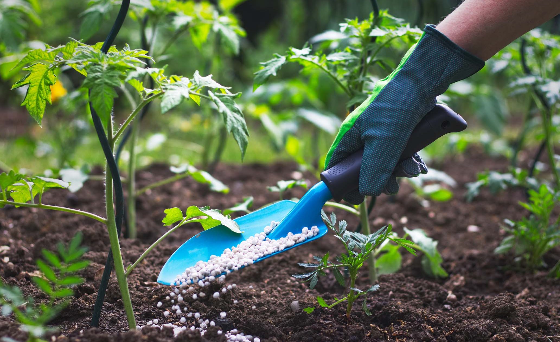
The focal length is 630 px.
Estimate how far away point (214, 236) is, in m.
0.624
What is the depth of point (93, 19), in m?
0.707
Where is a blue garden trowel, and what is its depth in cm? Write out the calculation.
Location: (307, 203)
Endpoints: (157, 279), (462, 118)
Size in the image = √((462 − 157)² + (279 − 118)²) = 345 px
Real size ≈ 33.5 cm
Depth = focal length × real size ÷ size in the image = 630 × 33.5 ÷ 345 = 61.2 cm
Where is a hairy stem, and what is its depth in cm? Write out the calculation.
Location: (115, 239)
Endpoints: (110, 120), (130, 329)
Size in the image = √((130 − 110)² + (329 − 120)²) = 210 px
Real size ≈ 18.2 cm
Depth = focal length × real size ÷ size in the image = 630 × 18.2 ÷ 210 = 54.6 cm
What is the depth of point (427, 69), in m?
0.578
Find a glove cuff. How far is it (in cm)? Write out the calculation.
Location: (454, 47)
Endpoints: (425, 26), (483, 67)
Size in the image = √((483 − 425)² + (67 − 26)²) = 71 px
Real size ≈ 6.4 cm
Depth = focal length × real size ÷ size in the image = 630 × 6.4 ÷ 71 = 56.8 cm
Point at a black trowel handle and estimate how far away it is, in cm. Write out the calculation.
Location: (416, 143)
Endpoints: (326, 185), (460, 115)
Size in the image = √((460 − 326)² + (185 − 115)²) = 151 px
Real size ≈ 14.4 cm
Depth = focal length × real size ÷ size in the image = 630 × 14.4 ÷ 151 = 60.1 cm
